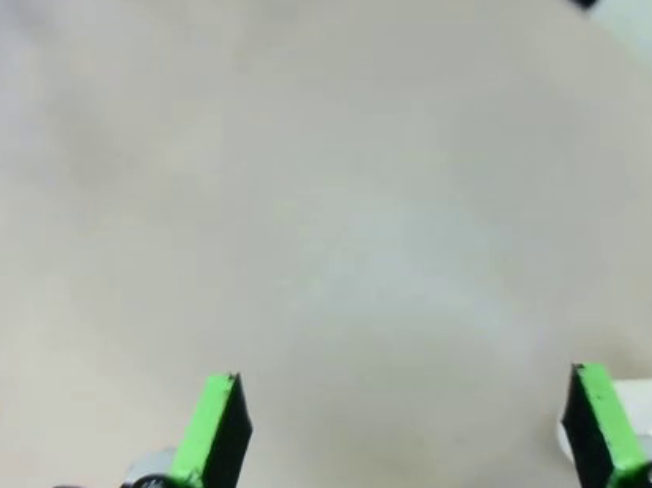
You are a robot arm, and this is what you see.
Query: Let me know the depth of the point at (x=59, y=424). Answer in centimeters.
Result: 37.9 cm
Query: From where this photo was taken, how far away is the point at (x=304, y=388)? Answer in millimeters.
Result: 369 mm
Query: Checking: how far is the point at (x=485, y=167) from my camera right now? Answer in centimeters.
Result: 38.0 cm
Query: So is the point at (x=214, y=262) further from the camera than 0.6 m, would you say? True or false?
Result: false
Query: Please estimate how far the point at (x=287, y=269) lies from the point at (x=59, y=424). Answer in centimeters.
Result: 20.8 cm
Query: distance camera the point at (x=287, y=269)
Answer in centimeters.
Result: 38.1 cm
